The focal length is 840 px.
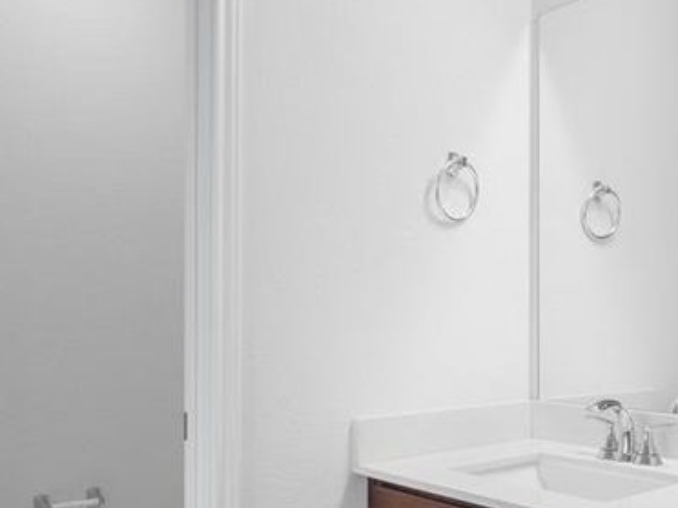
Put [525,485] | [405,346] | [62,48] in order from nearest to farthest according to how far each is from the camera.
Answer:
[525,485] → [405,346] → [62,48]

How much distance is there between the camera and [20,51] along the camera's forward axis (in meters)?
2.69

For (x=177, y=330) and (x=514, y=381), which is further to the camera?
(x=177, y=330)

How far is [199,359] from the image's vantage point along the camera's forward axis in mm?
1752

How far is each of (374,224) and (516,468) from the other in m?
0.68

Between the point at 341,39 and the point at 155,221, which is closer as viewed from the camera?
the point at 341,39

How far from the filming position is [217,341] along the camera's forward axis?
1.73 meters

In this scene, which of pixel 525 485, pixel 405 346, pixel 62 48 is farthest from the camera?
pixel 62 48

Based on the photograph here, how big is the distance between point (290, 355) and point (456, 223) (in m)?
0.57

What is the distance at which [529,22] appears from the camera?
232 cm

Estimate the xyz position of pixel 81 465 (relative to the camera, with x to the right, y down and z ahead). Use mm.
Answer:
(-770, 653, 2705)

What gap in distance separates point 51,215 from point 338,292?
117 cm

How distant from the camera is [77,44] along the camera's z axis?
9.13ft

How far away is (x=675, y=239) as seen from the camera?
1981mm

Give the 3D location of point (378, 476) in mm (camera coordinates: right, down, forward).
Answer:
(90, 494, 1849)

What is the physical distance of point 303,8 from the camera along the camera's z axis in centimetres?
193

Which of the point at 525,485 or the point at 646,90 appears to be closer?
the point at 525,485

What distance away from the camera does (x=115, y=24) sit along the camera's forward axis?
286 cm

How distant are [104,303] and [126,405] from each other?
1.08 feet

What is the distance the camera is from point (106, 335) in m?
2.78

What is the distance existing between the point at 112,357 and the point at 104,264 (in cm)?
29

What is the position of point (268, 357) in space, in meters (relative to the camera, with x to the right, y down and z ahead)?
(-0.14, 0.22, 1.82)

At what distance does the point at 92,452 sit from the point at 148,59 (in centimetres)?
127
